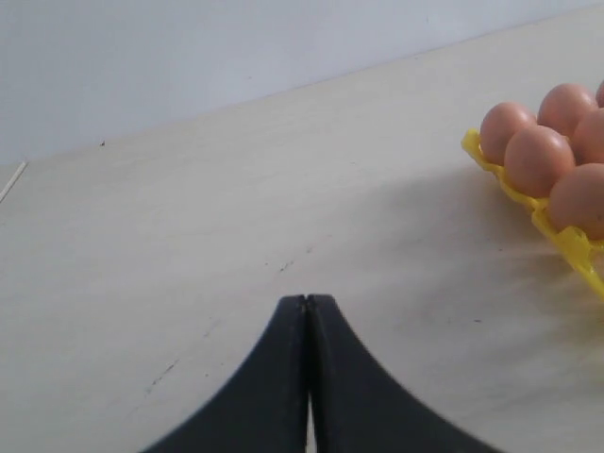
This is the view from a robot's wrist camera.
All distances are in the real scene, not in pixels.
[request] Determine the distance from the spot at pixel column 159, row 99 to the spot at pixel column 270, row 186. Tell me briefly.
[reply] Around 27.1 centimeters, point to point.
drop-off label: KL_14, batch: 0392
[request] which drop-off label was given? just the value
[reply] KL_14
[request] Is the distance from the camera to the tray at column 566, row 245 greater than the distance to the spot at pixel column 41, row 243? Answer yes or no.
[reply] No.
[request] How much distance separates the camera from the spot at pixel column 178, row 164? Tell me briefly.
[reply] 55.5 centimeters from the camera.
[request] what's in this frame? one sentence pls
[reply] A yellow holder of brown eggs sits at the right edge of a pale, scuffed tabletop, with a dark pointed gripper shape at the bottom.
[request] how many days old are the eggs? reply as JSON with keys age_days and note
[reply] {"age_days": null, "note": "can't tell the age from a photo"}
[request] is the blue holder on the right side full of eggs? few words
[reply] The holder is yellow, not blue.
